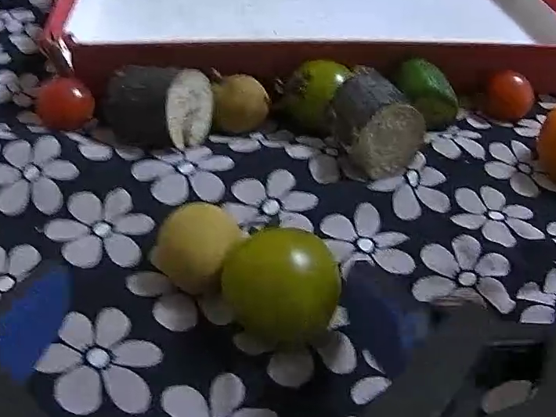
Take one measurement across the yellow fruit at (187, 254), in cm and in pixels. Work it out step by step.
Physical size ~ 2.8 cm
Endpoints: (171, 281), (217, 206)
Size in the image = sqrt((217 - 171)**2 + (281 - 206)**2) = 88 px
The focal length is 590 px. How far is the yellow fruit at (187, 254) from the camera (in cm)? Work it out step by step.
Depth = focal length * physical size / size in the image = 590 * 2.8 / 88 = 18.8 cm
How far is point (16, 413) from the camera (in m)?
0.07
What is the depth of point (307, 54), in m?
0.27
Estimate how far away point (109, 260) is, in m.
0.19
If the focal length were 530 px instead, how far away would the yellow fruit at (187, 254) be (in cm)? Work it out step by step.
Depth = focal length * physical size / size in the image = 530 * 2.8 / 88 = 16.9 cm
